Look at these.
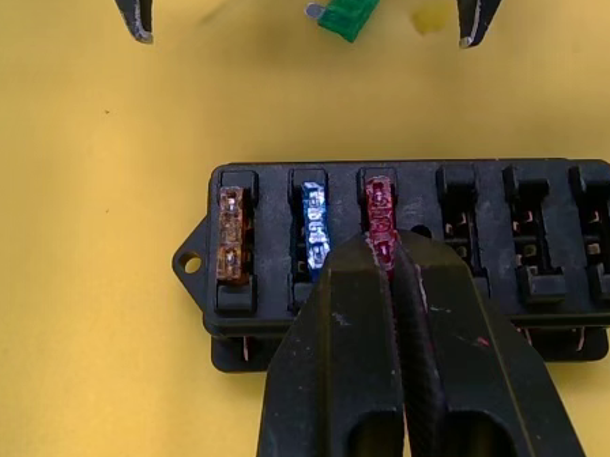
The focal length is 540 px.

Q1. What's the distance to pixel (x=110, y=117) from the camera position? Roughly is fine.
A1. 15 centimetres

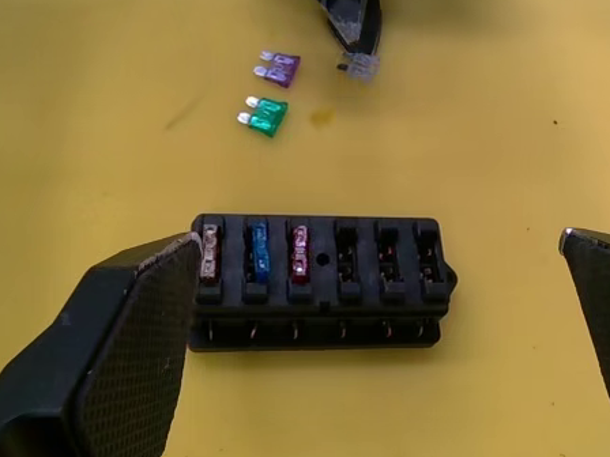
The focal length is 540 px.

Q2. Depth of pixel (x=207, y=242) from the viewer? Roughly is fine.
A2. 18 centimetres

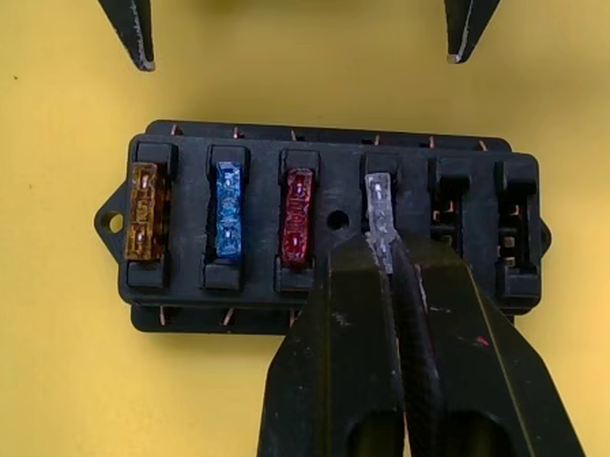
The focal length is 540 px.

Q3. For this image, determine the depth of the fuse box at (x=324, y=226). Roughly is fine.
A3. 11 centimetres

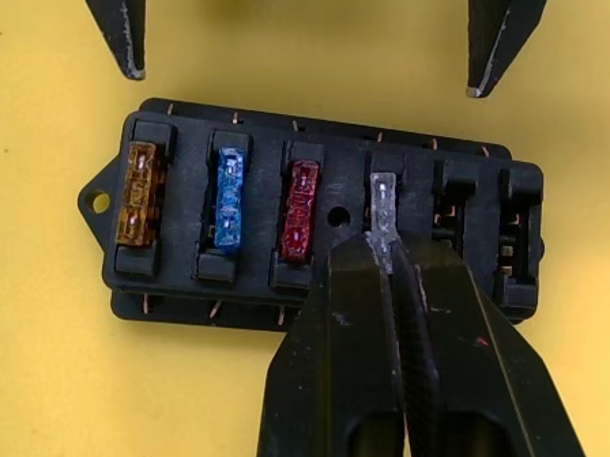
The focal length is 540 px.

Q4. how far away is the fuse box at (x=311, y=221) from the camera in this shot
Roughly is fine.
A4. 10 centimetres

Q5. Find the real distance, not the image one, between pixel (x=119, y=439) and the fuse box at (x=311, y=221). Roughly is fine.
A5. 7 centimetres

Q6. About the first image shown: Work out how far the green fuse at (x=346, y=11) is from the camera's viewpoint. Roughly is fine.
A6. 16 centimetres

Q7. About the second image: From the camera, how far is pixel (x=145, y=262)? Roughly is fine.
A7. 8 centimetres

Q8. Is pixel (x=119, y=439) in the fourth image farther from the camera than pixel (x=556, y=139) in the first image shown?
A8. nope

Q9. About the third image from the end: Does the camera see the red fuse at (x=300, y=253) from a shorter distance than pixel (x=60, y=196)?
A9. yep

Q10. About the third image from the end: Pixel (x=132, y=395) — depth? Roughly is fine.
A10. 7 centimetres

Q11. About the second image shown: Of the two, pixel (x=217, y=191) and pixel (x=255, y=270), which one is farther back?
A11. pixel (x=217, y=191)

